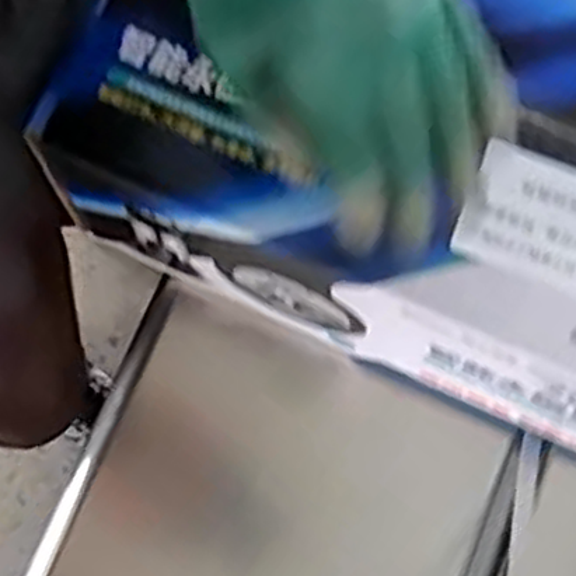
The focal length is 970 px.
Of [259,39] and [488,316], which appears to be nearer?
[259,39]

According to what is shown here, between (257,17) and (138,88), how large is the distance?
157 mm

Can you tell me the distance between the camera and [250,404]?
114.6cm

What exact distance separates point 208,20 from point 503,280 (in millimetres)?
203

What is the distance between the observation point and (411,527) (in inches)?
42.90

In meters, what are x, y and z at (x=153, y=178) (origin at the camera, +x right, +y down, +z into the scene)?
(-0.071, -0.057, 0.509)

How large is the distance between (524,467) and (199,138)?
11.74 inches

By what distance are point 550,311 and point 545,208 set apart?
0.052 m

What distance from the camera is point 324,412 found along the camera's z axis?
114.1 cm

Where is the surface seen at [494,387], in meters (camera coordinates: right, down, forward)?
(0.116, 0.056, 0.555)

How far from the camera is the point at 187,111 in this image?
497 mm

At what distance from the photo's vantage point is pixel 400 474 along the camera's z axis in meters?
1.107

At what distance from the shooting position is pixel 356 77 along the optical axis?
35.5 cm

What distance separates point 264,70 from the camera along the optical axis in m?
0.369

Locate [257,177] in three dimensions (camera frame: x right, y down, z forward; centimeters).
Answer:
(-1.6, -5.6, 49.0)

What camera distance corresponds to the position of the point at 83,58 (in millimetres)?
514

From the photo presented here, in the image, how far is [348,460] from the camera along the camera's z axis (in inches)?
44.53

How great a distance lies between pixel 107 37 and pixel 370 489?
73.2 centimetres
